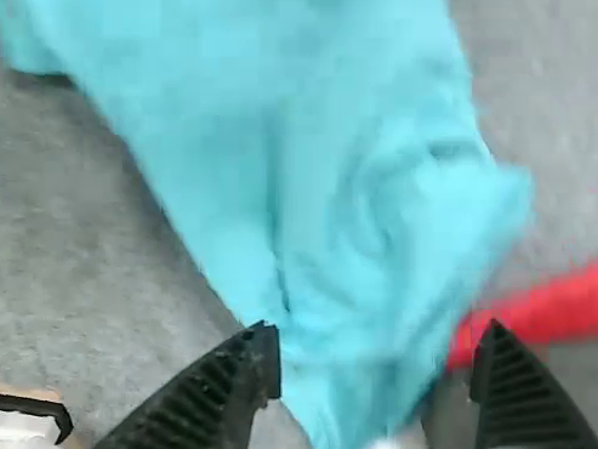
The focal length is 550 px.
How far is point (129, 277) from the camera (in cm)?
25.4
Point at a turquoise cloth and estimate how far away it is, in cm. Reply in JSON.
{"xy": [317, 186], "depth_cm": 24.7}
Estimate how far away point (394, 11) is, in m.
0.233
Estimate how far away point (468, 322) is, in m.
0.279
